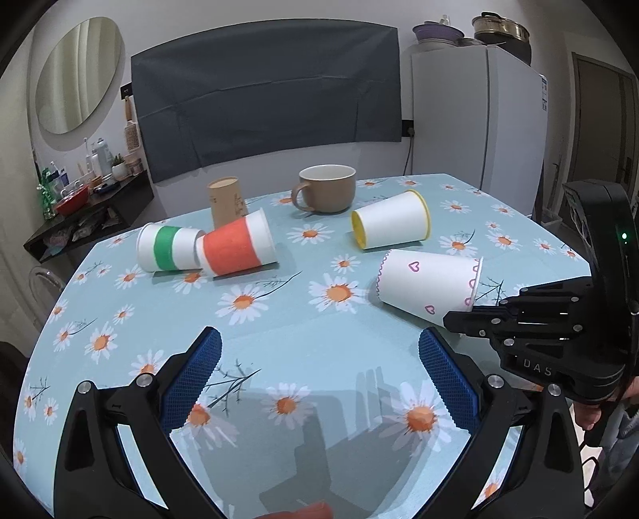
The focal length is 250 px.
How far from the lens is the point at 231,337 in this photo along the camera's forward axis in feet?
0.725

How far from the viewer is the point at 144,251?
270 millimetres

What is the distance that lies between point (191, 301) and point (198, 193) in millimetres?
850

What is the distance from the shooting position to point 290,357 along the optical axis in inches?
7.92

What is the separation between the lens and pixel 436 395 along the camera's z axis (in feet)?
0.517

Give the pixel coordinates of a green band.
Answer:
(168, 248)

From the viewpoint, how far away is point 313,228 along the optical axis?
0.387m

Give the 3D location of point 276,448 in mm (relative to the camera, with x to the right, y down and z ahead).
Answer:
(-30, 133, 134)

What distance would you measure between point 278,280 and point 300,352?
10.5 cm

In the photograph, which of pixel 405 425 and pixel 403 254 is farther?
pixel 403 254

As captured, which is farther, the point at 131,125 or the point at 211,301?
the point at 131,125

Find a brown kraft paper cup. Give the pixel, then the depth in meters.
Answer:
(226, 202), 0.350 meters

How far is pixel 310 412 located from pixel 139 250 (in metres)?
0.291

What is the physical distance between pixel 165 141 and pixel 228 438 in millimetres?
1054

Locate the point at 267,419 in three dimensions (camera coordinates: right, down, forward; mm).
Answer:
(-39, 120, 154)

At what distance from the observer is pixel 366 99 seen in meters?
0.906

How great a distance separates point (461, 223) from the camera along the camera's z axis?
1.241 feet

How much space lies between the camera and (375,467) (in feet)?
0.388

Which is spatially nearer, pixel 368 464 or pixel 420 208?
pixel 368 464

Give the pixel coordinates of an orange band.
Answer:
[238,250]
